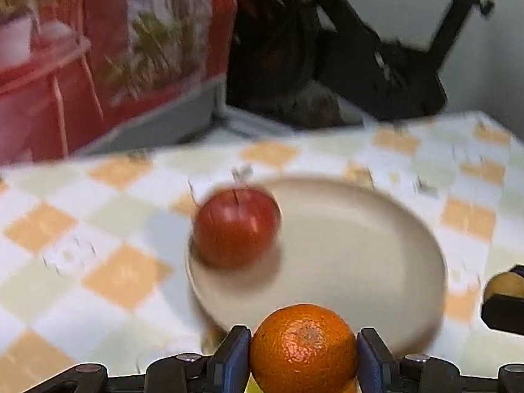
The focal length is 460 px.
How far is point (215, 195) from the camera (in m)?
0.317
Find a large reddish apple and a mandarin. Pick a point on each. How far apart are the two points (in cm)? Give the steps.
Large reddish apple: at (237, 223), depth ~ 30.6 cm
Mandarin: at (302, 350), depth ~ 13.7 cm
Difference across the image ~ 6.0 cm
Depth difference = 30.6 - 13.7 = 16.9 cm
Straight-line distance = sqrt(difference across the image**2 + depth difference**2) = sqrt(6.0**2 + 16.9**2) = 17.9 cm
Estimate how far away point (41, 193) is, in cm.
39.5
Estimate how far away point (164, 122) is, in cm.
120.7
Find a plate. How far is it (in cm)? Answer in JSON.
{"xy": [352, 250], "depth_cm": 37.2}
